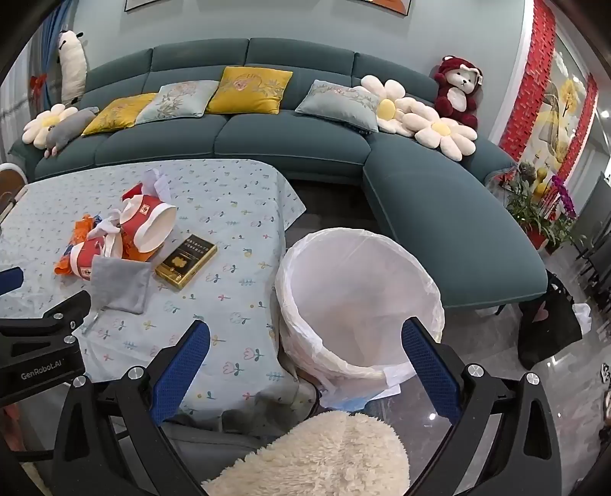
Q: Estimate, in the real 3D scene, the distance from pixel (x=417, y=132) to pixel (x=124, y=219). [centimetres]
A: about 145.3 centimetres
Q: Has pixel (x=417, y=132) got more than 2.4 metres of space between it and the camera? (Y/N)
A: N
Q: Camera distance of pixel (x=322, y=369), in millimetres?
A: about 255 millimetres
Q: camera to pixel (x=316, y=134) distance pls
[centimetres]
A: about 95.5 centimetres
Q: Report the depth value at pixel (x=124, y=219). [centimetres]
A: about 28.6 centimetres
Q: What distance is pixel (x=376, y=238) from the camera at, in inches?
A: about 15.7 inches
